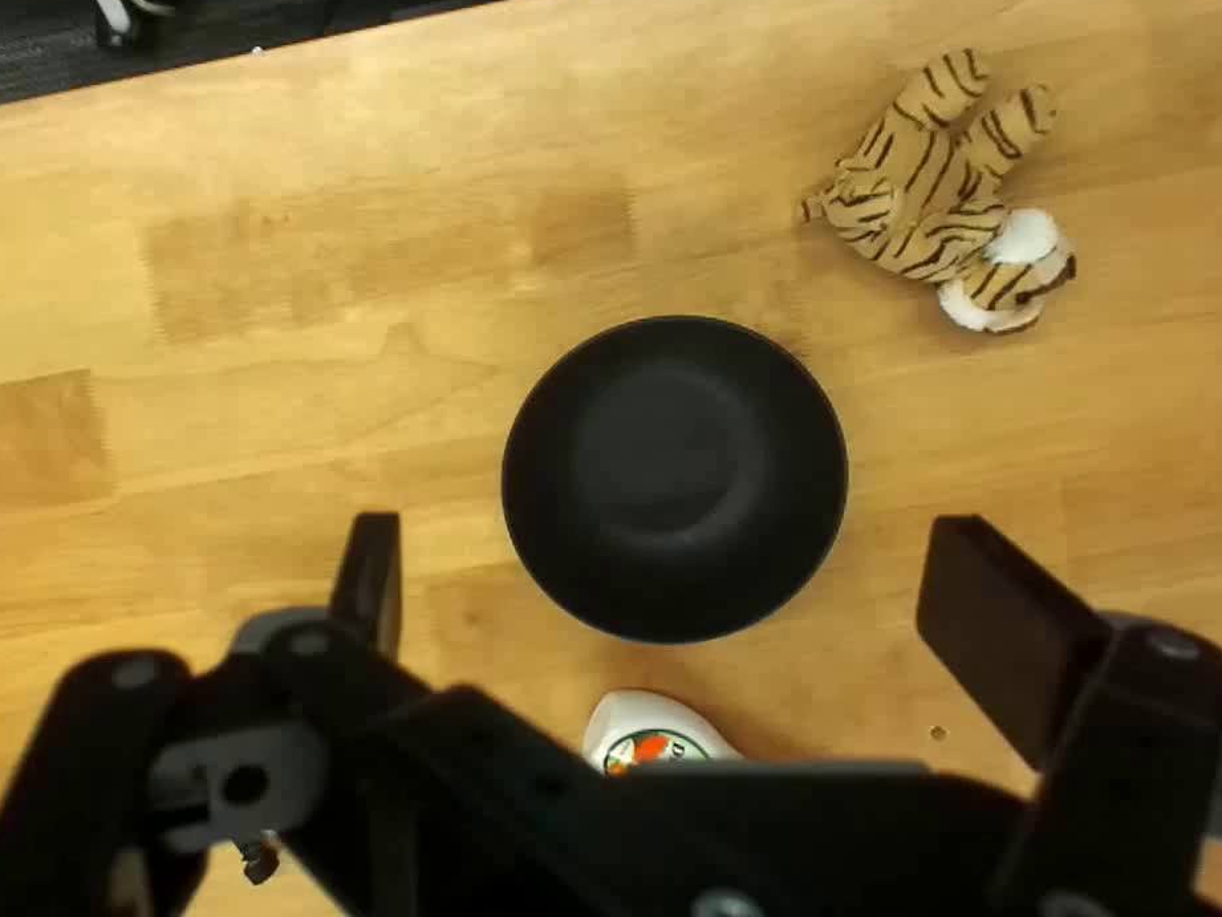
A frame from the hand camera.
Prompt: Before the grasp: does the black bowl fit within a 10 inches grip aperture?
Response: Yes.

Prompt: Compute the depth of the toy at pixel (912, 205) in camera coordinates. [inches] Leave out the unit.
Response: 18.2

